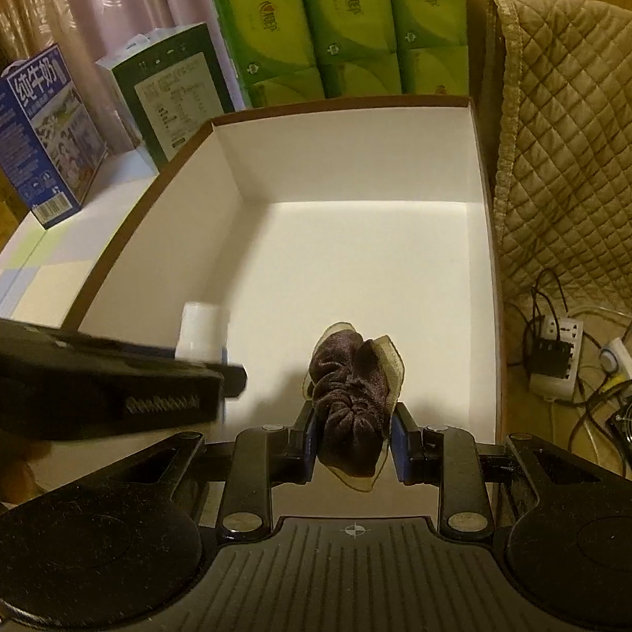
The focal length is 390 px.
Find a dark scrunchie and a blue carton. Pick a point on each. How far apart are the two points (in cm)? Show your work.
Dark scrunchie: at (350, 389), depth ≈ 12.7 cm
Blue carton: at (48, 150), depth ≈ 41.0 cm
Difference in the image plane ≈ 55.1 cm
Depth difference = 41.0 - 12.7 = 28.3 cm
Total distance = sqrt(difference in the image plane^2 + depth difference^2) = sqrt(55.1^2 + 28.3^2) = 61.9 cm
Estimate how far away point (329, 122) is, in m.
0.31
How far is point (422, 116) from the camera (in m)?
0.29
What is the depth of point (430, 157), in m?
0.33
